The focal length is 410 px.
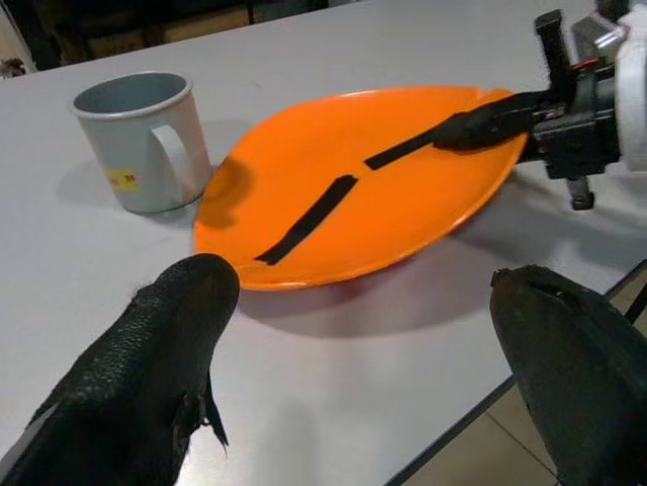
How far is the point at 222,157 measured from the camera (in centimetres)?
36.1

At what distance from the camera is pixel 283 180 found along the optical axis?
31.8 cm

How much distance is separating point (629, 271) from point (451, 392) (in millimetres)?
135

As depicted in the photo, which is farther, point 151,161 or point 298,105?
point 298,105

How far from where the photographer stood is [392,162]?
0.986ft

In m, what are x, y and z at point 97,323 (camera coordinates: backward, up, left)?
(-0.233, -0.045, 0.132)

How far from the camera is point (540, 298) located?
7.9cm

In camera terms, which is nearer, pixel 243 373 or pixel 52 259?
pixel 243 373

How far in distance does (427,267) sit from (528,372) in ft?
0.537

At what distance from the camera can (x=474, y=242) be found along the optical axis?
10.27 inches

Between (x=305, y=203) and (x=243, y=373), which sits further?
(x=305, y=203)

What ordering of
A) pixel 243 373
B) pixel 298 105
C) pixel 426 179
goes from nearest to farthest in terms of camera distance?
1. pixel 243 373
2. pixel 426 179
3. pixel 298 105

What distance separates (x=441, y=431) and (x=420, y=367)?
0.032 meters

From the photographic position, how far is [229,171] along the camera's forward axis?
1.075 ft

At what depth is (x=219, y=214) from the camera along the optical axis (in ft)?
0.973

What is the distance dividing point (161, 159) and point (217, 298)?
220mm

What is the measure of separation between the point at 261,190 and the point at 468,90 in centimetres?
17.4

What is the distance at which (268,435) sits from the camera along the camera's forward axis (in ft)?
0.595

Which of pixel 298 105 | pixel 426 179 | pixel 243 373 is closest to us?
pixel 243 373

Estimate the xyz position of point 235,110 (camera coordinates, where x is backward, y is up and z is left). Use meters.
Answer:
(-0.438, 0.141, 0.100)

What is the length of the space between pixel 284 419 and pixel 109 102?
10.34 inches

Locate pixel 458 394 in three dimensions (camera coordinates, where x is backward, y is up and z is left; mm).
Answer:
(-190, -69, -60)

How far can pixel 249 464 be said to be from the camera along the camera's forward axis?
0.567ft
